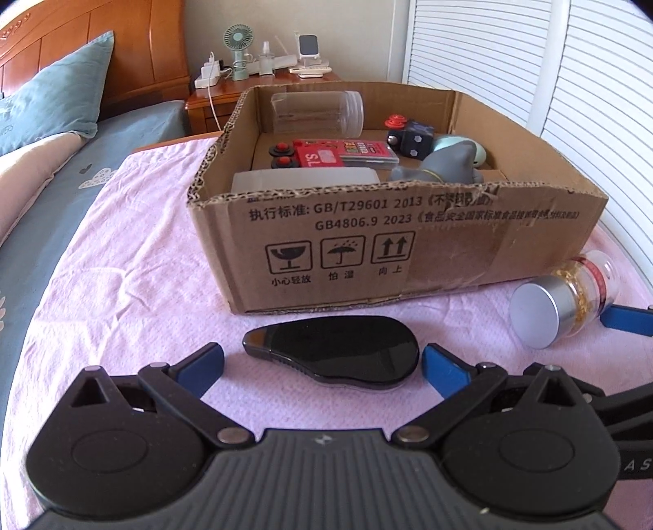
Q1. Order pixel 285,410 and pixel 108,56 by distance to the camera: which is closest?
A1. Pixel 285,410, I think.

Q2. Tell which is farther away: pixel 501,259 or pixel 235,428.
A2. Pixel 501,259 lies farther out.

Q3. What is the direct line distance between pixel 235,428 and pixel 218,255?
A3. The distance is about 8.3 cm.

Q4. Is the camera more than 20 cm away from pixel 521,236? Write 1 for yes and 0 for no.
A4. 0

